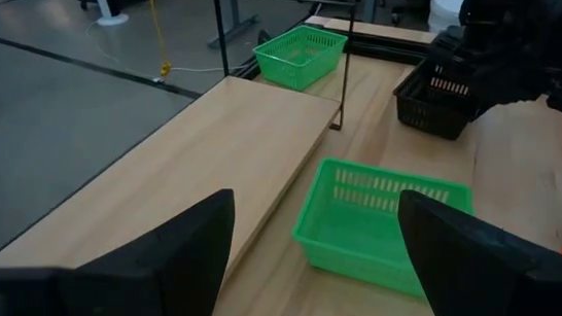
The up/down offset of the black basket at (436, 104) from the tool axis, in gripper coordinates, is 5 cm down.
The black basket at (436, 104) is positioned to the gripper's right.
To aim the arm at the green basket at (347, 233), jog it 5 cm to the right and 15 cm down.
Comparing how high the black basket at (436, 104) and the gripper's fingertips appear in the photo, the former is higher.
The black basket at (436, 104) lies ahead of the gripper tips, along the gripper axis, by 38 cm.
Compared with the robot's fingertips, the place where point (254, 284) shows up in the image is lower.
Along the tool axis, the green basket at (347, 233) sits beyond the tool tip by 21 cm.
